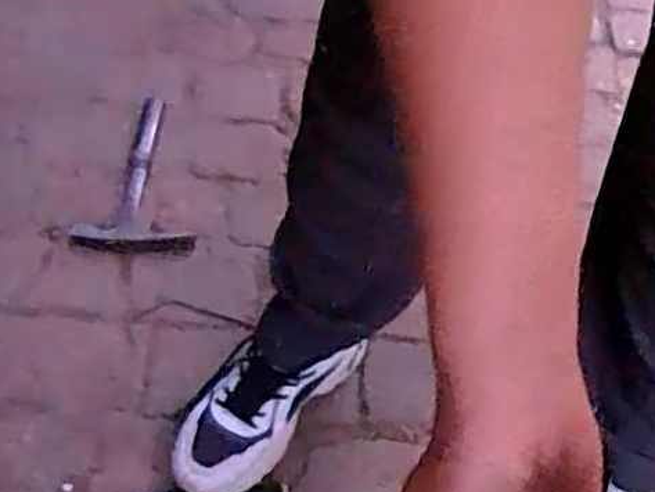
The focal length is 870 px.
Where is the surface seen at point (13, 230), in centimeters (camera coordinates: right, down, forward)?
(-39.4, -2.0, 106.9)

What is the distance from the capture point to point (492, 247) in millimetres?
325

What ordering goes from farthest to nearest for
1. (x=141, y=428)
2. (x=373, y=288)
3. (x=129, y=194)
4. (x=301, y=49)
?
(x=301, y=49), (x=129, y=194), (x=141, y=428), (x=373, y=288)

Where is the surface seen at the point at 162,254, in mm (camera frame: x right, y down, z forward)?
(-208, 9, 1078)

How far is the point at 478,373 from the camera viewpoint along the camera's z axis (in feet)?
1.072

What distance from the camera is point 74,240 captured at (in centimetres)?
107.8

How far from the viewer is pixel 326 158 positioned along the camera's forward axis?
2.559ft

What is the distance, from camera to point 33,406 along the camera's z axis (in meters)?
0.934

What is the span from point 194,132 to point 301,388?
468 mm

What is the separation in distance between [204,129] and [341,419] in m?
0.475

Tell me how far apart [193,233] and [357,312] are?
13.57 inches

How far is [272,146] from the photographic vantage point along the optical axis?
1.212 m

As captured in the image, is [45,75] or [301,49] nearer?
[45,75]

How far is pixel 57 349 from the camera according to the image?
0.983m

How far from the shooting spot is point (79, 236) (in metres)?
1.082

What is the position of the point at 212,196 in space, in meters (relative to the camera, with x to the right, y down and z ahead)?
(-0.156, -0.068, 1.150)

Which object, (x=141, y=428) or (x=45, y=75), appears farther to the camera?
(x=45, y=75)

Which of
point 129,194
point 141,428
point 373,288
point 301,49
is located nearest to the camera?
point 373,288

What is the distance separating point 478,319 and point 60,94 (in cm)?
100.3

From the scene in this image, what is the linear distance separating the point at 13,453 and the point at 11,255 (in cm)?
25.9

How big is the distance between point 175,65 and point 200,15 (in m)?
0.129

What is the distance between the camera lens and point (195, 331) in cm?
100.8

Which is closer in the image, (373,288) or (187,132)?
(373,288)
